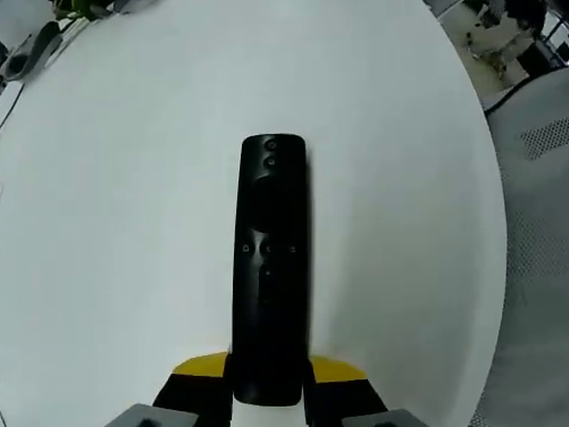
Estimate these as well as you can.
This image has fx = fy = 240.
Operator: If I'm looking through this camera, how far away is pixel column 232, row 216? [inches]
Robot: 5.4 inches
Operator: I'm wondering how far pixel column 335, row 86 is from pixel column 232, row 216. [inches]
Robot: 4.9 inches
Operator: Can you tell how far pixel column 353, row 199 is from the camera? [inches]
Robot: 5.5 inches
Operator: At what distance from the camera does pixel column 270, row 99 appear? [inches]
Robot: 6.3 inches
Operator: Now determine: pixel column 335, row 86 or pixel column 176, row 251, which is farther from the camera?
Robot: Pixel column 335, row 86
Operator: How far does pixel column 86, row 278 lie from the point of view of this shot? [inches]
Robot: 4.9 inches
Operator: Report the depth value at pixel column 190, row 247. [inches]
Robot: 5.2 inches
